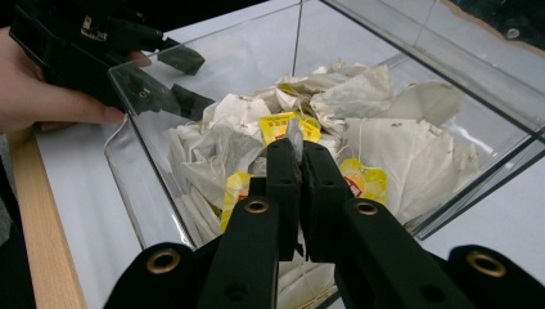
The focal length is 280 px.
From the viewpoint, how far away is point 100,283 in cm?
17.2

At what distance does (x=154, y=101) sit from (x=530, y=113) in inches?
13.15

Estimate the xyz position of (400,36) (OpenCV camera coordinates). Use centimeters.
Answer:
(15.7, -14.4, 34.0)

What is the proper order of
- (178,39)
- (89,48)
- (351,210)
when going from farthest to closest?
(178,39), (89,48), (351,210)

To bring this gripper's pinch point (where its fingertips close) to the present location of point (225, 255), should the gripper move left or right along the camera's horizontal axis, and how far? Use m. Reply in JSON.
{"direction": "left", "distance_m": 0.018}

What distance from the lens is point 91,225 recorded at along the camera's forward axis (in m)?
0.194

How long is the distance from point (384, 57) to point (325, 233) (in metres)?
0.293

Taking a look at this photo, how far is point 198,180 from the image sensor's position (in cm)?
14.1

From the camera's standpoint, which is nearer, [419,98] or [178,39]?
[419,98]

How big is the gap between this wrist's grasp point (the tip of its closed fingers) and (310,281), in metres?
0.048

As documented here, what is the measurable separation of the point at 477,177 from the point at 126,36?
266 mm

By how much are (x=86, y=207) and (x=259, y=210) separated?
0.610 feet

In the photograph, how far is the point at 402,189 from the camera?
0.476 feet

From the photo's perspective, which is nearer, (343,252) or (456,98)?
(343,252)

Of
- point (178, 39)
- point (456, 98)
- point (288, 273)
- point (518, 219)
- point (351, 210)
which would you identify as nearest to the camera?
point (351, 210)

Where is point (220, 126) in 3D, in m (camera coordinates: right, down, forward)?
(-0.029, -0.016, 0.160)

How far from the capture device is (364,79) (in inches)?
7.27

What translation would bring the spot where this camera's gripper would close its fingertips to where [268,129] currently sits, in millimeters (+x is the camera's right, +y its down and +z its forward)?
(-11, -22, 59)

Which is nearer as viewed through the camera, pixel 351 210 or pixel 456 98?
pixel 351 210

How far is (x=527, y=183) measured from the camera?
0.223 meters

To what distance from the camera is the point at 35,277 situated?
0.174 metres

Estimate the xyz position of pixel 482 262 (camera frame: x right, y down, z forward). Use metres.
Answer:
(0.042, 0.022, 0.056)

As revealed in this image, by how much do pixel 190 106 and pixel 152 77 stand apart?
3.4 cm

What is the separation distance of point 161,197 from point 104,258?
5.2cm

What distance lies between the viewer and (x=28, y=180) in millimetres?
215

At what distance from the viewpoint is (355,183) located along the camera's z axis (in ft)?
0.514

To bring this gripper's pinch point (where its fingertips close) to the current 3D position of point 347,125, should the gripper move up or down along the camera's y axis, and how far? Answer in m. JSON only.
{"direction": "up", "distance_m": 0.024}
